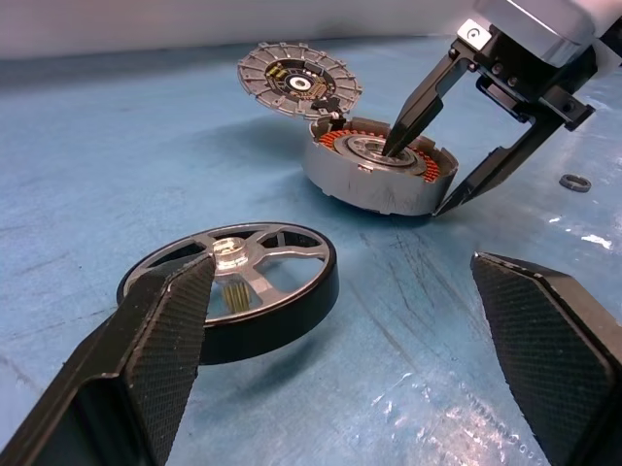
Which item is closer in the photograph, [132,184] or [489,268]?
[489,268]

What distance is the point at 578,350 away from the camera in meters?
0.065

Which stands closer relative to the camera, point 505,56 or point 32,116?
point 505,56

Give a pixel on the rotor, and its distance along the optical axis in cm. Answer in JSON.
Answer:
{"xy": [233, 286], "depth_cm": 15.6}

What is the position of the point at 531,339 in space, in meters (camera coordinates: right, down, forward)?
(0.045, 0.021, 0.078)

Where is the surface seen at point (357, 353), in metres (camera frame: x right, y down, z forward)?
(0.018, 0.048, 0.153)

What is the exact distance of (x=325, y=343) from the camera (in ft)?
0.512

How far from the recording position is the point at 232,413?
130mm

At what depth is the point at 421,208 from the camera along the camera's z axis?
8.52 inches

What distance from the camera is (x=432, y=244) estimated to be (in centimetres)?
21.6

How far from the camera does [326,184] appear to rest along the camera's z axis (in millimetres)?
220

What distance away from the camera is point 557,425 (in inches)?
2.74

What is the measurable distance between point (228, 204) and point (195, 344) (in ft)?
0.501

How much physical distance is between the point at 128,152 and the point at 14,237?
0.107m

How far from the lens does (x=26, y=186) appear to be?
0.237 metres

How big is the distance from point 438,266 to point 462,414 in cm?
8.2

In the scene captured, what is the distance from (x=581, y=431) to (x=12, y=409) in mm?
161

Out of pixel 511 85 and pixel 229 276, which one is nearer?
pixel 229 276

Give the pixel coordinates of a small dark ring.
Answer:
[576,181]
